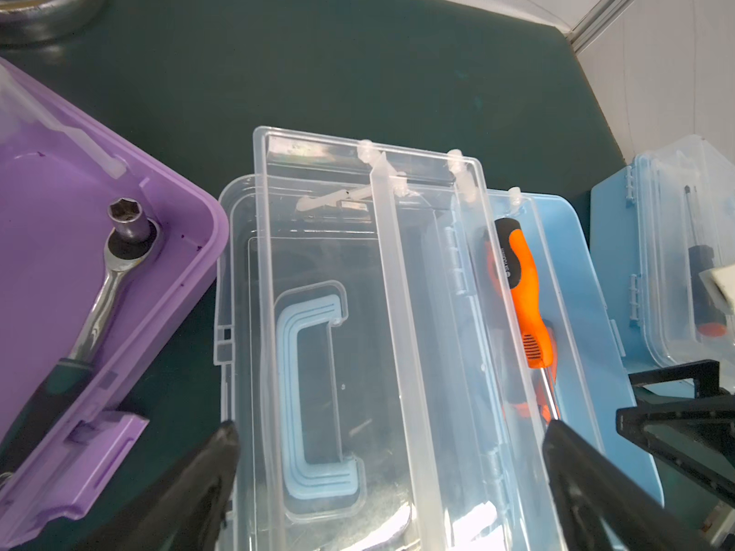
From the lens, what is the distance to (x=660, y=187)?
33.4cm

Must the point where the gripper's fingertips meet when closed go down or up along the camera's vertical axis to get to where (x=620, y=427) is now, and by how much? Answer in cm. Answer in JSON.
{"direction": "down", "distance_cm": 4.9}

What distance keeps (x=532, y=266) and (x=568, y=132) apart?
1.190 feet

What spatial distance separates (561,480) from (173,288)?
0.582 feet

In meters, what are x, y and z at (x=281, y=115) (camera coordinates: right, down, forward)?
(-0.077, -0.137, 0.287)

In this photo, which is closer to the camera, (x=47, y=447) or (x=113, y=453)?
(x=47, y=447)

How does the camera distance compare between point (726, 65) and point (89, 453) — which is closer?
point (89, 453)

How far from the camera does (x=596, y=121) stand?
0.493 meters

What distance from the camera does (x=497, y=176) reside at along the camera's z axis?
1.195 feet

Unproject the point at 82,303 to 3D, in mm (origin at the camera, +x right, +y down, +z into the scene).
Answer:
(-175, 16, 206)

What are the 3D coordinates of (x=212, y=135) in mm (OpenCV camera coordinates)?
(-126, -108, 261)

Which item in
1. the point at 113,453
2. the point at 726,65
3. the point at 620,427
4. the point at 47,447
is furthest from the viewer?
the point at 726,65

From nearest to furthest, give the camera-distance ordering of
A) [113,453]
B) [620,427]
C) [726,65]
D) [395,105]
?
[113,453], [620,427], [395,105], [726,65]

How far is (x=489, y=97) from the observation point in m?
0.402

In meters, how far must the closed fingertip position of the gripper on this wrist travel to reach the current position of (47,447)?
0.141

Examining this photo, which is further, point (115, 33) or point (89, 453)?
point (115, 33)

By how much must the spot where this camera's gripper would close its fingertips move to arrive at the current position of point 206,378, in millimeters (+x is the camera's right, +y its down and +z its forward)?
(-115, 16, 121)

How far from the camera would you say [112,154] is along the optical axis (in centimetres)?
17.7

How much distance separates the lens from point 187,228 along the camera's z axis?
217mm

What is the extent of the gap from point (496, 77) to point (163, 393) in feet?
1.655

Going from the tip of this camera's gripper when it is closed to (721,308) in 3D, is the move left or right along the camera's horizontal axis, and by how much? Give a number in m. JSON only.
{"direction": "right", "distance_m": 0.236}

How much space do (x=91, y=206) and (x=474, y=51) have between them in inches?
18.27

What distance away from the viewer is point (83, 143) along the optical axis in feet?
0.554

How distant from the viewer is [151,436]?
0.659 feet

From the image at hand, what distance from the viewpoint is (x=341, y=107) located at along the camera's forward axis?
1.022ft

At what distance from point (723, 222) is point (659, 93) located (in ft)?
0.964

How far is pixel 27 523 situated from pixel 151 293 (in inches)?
4.64
